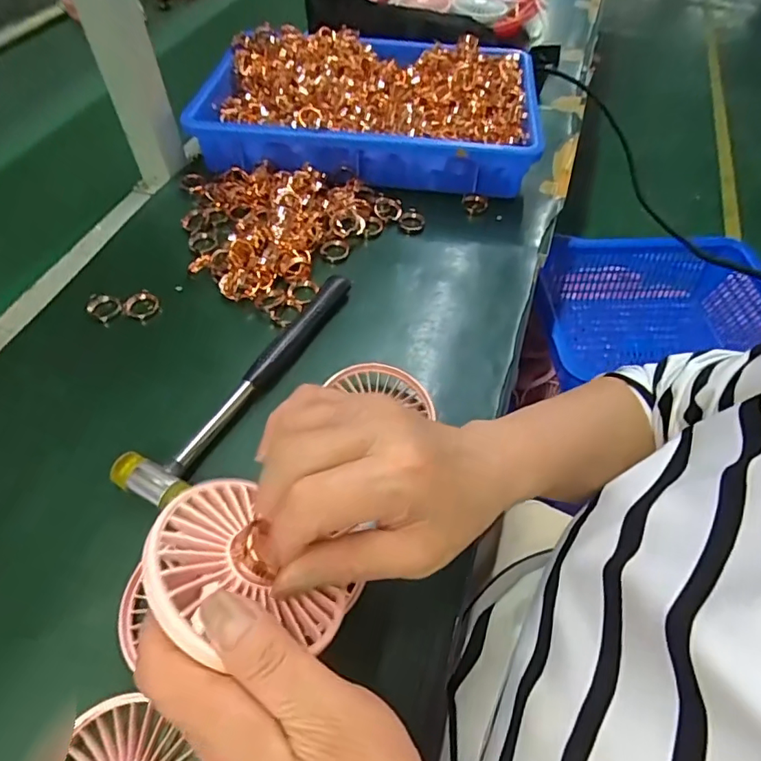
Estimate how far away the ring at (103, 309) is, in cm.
45.0
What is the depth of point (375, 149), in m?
0.559
